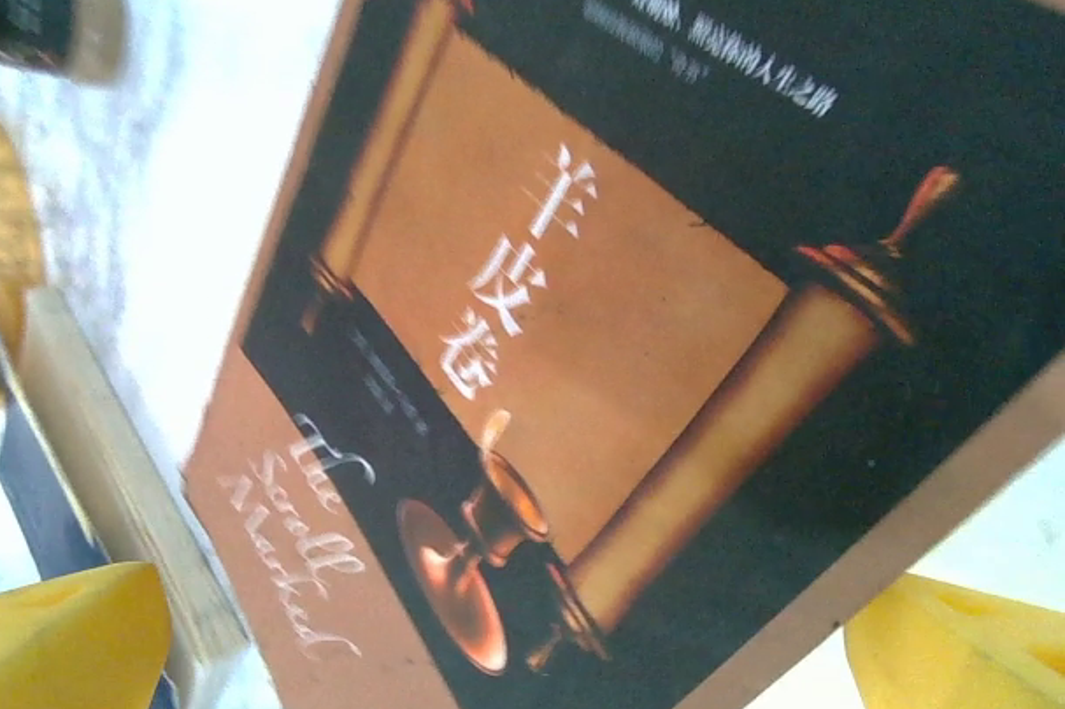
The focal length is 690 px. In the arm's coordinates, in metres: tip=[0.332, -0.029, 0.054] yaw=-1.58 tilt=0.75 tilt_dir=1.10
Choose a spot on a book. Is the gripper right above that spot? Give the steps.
Book: pixel (92, 502)
Where the gripper would land: (613, 541)
Error right in the picture ≈ -0.213 m
Error up in the picture ≈ -0.042 m (measured parallel to the ground, though from here the point appears above the landing spot)
Picture right, in the arm's axes = (cos(yaw), sin(yaw)) = (cos(-1.58), sin(-1.58)) = (-0.009, -1.000)
Picture up, in the arm's axes = (-sin(yaw), cos(yaw)) = (1.000, -0.009)
Move = error right · picture right + error up · picture up = -0.213 · (-0.009, -1.000) + (-0.042) · (1.000, -0.009) = (-0.040, 0.213) m
Target = tip + move = (0.332, -0.029) + (-0.040, 0.213) = (0.292, 0.184) m
Length of the move = √((-0.040)² + 0.213²) = 0.217 m
Lined up (within 0.02 m)? 0.217 ≥ 0.02, so no
